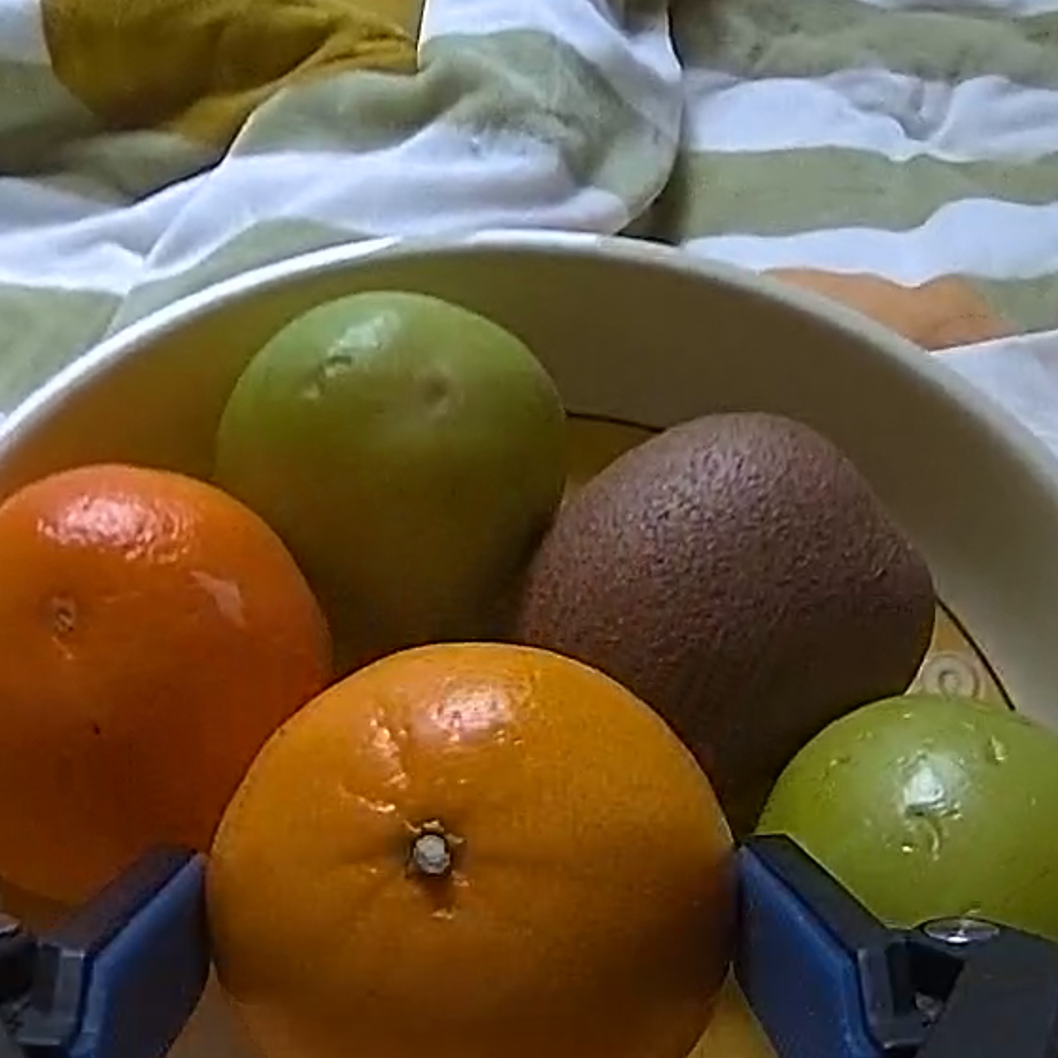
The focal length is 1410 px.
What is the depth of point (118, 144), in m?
0.55
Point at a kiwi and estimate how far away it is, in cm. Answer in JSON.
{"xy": [732, 565], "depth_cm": 18.2}
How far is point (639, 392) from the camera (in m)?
0.24
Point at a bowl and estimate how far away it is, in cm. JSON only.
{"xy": [647, 335], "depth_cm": 23.2}
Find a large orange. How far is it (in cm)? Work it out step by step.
Position in the image: (469, 871)
Endpoints: (208, 902), (732, 902)
Span in the image = 732 - 208 = 524 px
Physical span ≈ 5.0 cm
Depth = focal length × physical span / span in the image = 1410 × 5.0 / 524 = 13.5 cm
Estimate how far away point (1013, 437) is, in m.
0.21
